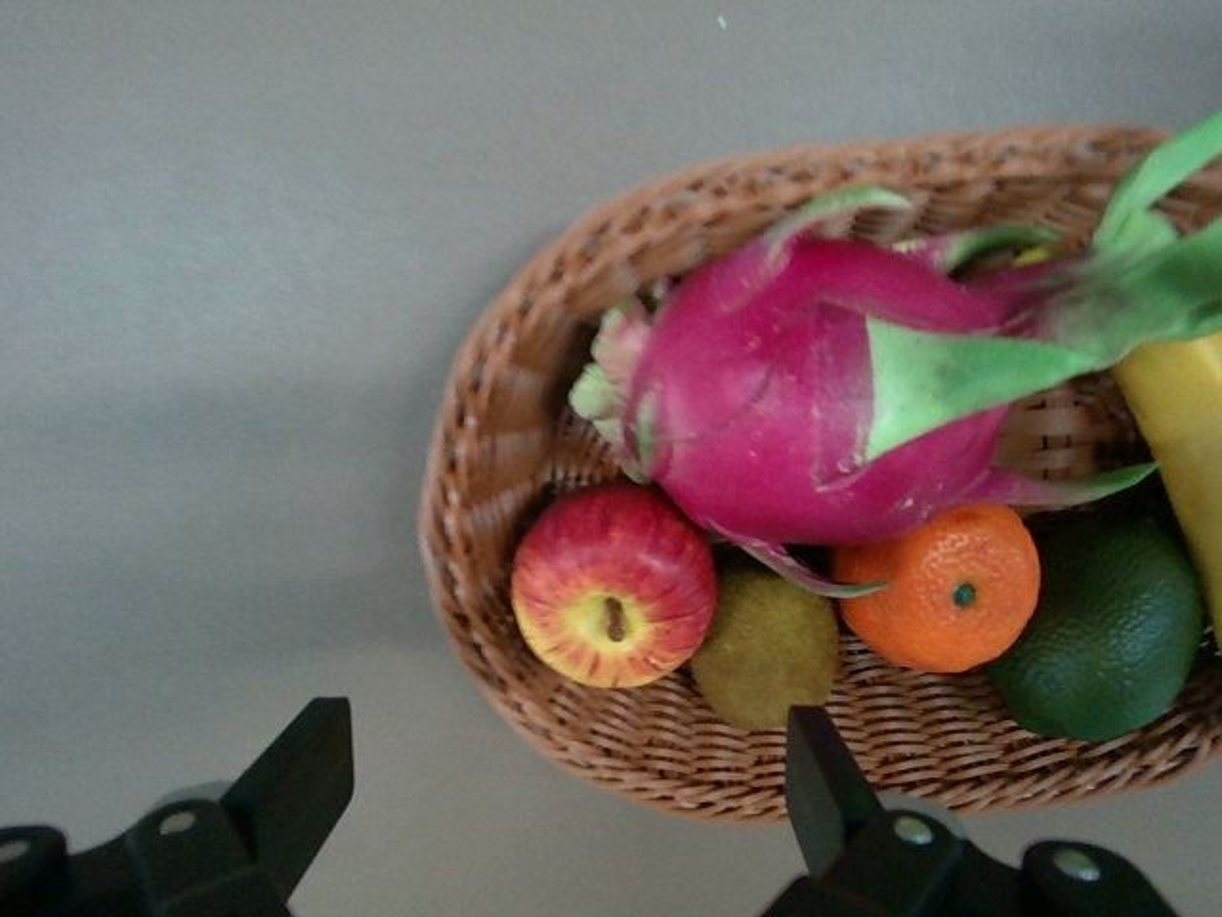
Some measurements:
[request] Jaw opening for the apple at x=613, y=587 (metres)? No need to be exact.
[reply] 0.07 m
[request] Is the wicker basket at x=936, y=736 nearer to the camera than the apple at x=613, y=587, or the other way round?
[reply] the apple
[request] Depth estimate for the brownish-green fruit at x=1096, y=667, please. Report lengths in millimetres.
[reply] 256 mm
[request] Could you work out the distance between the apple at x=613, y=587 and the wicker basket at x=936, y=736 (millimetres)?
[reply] 161 mm
